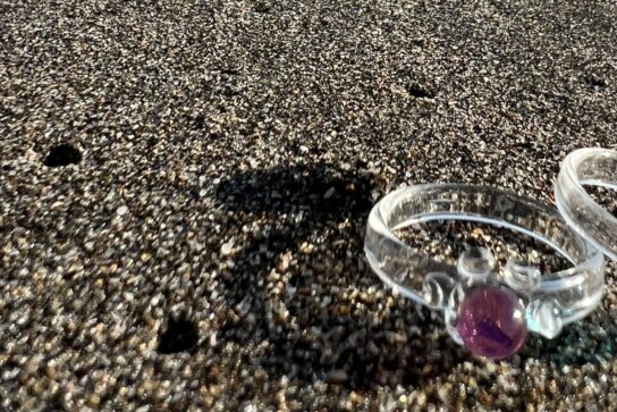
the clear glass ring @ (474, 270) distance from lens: 100mm
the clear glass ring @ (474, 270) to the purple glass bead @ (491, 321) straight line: 6mm
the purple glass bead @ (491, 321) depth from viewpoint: 95mm
